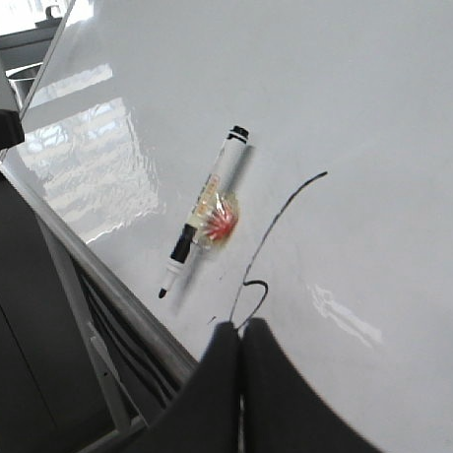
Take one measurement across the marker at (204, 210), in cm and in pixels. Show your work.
Actual size: about 13.7 cm
Opposite edges: (163, 297), (243, 128)
Size in the image = sqrt((243 - 163)^2 + (297 - 128)^2) = 187 px
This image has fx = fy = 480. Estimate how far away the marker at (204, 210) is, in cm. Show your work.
Depth = focal length * actual size / size in the image = 480 * 13.7 / 187 = 35.2 cm
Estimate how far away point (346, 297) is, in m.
0.27
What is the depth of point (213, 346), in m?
0.10
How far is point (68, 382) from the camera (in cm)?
117.7
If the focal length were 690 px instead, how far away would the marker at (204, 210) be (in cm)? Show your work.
Depth = focal length * actual size / size in the image = 690 * 13.7 / 187 = 50.6 cm
